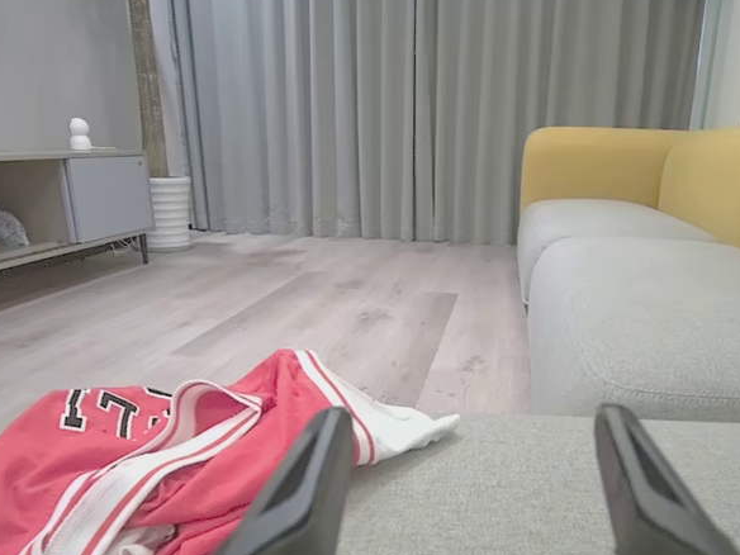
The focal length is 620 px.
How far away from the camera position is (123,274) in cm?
287.6

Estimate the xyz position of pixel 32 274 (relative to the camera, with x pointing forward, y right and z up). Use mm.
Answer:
(2859, -1403, -2)

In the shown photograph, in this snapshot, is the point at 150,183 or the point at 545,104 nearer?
the point at 150,183

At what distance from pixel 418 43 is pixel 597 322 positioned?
10.353 ft

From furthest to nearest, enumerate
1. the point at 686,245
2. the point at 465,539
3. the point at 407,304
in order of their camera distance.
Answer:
the point at 407,304 → the point at 686,245 → the point at 465,539

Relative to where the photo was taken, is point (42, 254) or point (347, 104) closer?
point (42, 254)

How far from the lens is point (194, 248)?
3470mm

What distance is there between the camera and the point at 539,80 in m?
3.58

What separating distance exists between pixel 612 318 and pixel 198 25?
3.65 meters

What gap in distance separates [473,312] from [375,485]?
187.3 cm

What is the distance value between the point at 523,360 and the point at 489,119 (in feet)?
7.52

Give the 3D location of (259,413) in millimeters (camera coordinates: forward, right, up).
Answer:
(373, -65, -81)

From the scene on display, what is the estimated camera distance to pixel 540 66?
11.715 ft

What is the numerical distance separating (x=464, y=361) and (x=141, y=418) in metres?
1.34

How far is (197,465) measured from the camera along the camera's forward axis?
33.8 cm

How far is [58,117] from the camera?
119.57 inches

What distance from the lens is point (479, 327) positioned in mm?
2007

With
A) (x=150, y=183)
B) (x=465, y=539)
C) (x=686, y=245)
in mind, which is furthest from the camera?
(x=150, y=183)

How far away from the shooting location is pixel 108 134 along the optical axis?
132.34 inches

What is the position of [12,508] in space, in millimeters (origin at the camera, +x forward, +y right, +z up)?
(301, -167, -109)

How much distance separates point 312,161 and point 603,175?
5.937 feet

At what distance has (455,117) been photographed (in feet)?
12.18

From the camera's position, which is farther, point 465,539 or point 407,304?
point 407,304
